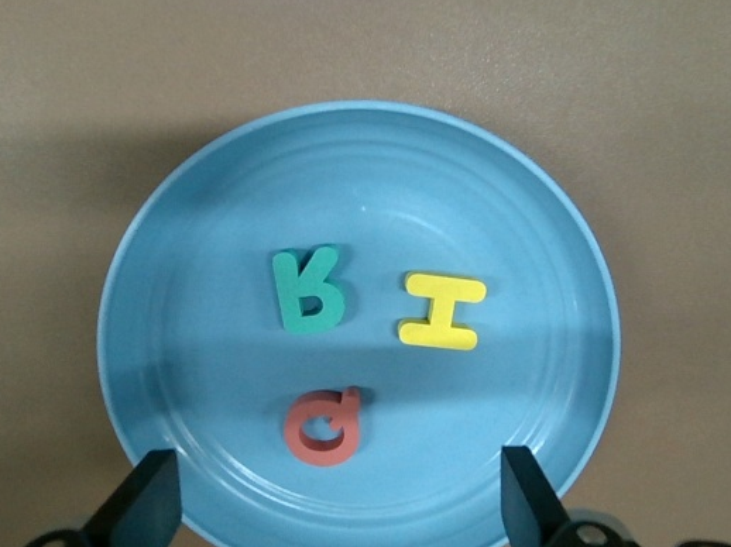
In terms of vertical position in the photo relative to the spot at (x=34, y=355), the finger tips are further down.
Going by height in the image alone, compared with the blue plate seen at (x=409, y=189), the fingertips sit lower.
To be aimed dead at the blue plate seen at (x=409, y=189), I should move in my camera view up.
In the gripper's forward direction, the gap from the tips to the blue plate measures 0.05 m.
